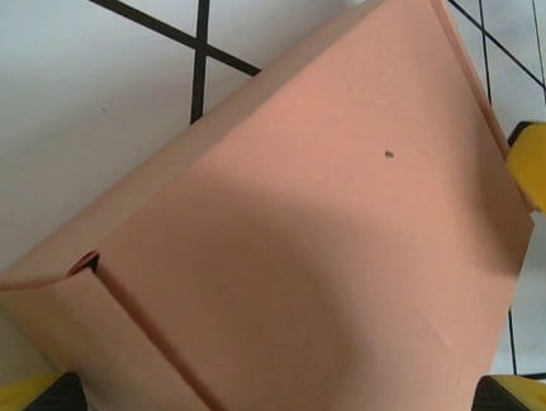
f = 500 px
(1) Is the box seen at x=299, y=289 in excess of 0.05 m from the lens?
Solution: Yes.
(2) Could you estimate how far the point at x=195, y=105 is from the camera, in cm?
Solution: 14.1 cm.
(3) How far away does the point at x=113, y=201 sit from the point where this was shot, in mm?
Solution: Its depth is about 100 mm.
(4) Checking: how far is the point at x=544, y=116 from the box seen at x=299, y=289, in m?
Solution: Best guess: 0.331 m.
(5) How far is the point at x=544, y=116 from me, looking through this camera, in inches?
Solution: 14.1 in, roughly.
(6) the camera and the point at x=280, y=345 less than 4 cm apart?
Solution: No.
